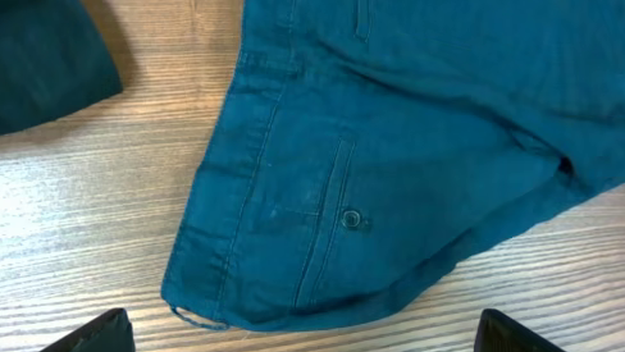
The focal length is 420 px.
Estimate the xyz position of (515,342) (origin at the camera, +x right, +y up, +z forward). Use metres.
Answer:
(0.038, -0.031, 0.078)

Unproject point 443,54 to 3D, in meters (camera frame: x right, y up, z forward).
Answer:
(0.113, 0.105, 0.361)

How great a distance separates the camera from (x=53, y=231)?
0.905 feet

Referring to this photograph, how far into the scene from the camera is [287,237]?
0.316m

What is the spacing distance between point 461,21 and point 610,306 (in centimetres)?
30.8

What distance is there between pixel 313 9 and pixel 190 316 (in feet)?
0.824

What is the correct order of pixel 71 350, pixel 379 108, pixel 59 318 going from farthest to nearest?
pixel 379 108, pixel 59 318, pixel 71 350

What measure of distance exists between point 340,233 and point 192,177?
120mm

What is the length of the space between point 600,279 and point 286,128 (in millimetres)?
336

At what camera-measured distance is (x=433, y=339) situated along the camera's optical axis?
34.6 cm

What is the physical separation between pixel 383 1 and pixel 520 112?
0.517ft

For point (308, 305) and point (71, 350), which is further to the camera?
point (308, 305)

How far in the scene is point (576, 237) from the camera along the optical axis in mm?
394

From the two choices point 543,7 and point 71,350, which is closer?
point 71,350

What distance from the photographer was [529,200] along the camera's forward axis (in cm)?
37.8

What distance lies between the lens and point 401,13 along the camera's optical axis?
354 mm

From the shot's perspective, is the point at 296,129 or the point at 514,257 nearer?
the point at 296,129

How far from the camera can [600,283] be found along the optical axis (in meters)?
0.398

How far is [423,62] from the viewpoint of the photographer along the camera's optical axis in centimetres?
35.2

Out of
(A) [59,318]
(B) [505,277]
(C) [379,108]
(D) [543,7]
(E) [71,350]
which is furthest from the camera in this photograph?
(D) [543,7]

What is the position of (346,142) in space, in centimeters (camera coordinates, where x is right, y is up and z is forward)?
(2.7, 2.6, 33.3)

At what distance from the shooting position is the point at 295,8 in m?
0.326

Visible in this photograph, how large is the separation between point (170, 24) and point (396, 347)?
30.7 cm
